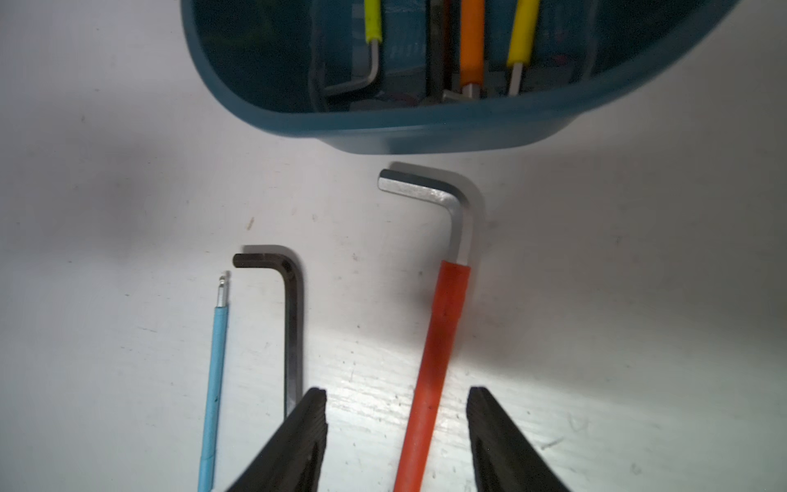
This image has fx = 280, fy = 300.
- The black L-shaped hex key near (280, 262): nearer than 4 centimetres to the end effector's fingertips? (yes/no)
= No.
